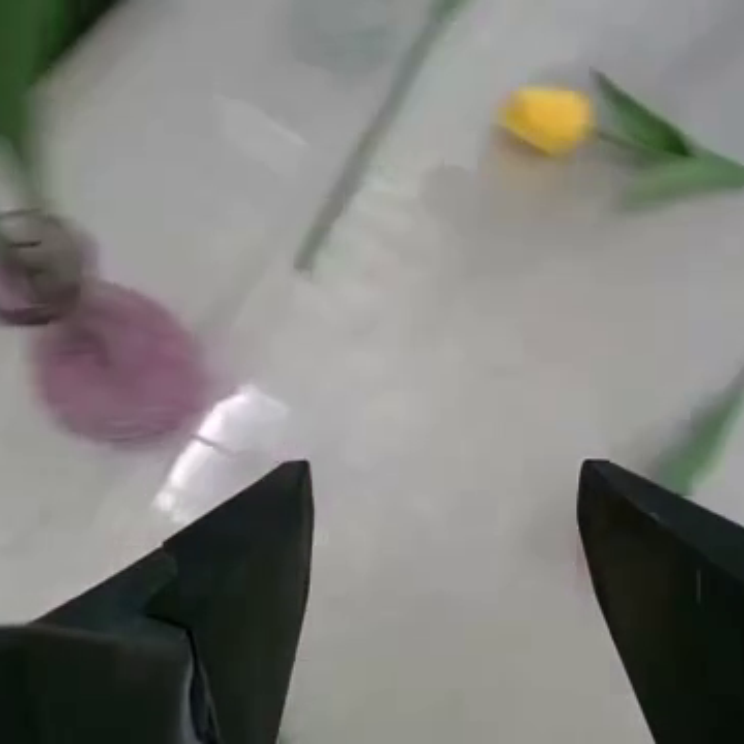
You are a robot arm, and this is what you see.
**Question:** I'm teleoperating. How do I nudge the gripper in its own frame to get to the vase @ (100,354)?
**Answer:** left by 149 mm / down by 44 mm / forward by 212 mm

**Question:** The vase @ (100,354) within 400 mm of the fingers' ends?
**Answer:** yes

